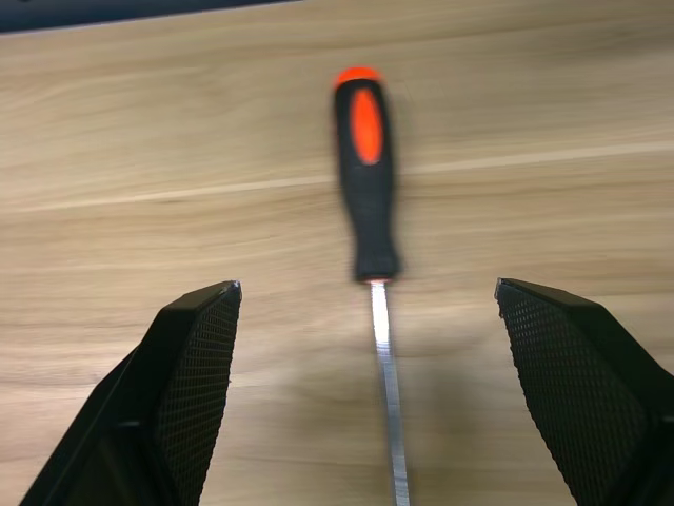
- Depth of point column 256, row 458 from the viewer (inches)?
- 6.2 in.
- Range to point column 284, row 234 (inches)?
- 7.3 in.
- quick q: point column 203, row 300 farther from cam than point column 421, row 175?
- Nope.
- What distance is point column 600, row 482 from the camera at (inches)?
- 2.6 in.
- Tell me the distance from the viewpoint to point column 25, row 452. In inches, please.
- 6.6 in.
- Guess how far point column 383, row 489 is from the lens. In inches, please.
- 6.0 in.
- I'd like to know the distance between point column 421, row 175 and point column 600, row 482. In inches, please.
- 5.5 in.
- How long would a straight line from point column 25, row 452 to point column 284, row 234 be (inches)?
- 5.5 in.
